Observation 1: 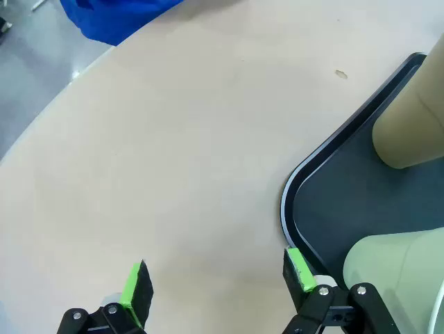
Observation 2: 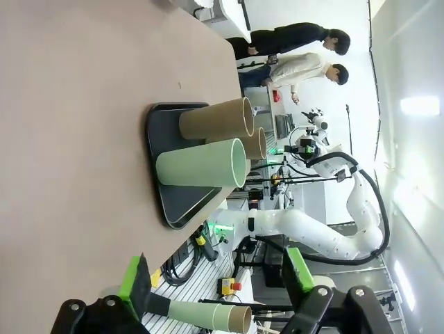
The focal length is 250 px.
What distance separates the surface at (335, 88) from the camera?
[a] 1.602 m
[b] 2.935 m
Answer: b
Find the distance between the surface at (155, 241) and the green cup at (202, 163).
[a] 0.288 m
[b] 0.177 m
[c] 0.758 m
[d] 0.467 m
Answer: b
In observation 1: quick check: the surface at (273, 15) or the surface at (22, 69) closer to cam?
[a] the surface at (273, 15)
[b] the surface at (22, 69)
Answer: a
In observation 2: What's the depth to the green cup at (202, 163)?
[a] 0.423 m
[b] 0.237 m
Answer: a
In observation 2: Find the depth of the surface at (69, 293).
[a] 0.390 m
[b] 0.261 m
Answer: b
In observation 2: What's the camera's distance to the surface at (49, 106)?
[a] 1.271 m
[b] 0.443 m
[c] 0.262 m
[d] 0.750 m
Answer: c
